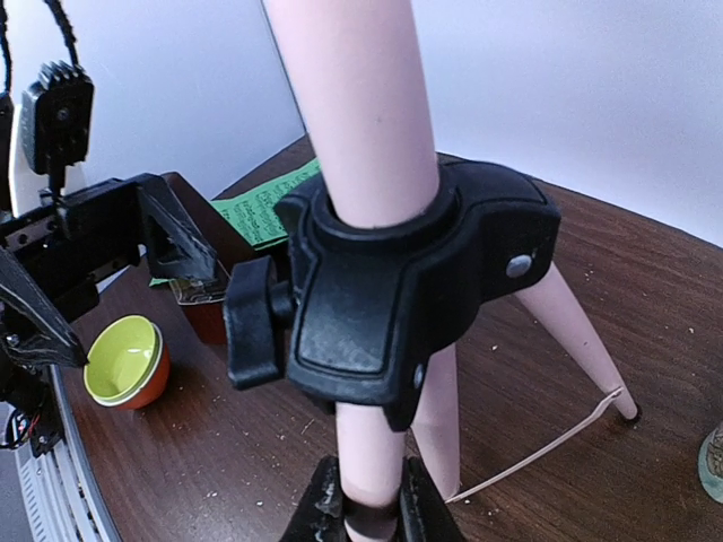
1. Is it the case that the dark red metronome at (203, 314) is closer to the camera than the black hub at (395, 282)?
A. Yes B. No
B
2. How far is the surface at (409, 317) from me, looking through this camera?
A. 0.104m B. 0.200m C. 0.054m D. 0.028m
C
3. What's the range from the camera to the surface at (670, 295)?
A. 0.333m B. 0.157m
A
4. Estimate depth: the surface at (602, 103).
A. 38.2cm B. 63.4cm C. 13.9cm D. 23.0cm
A
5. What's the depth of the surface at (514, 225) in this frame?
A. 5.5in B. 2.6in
B
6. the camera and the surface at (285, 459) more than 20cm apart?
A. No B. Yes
B
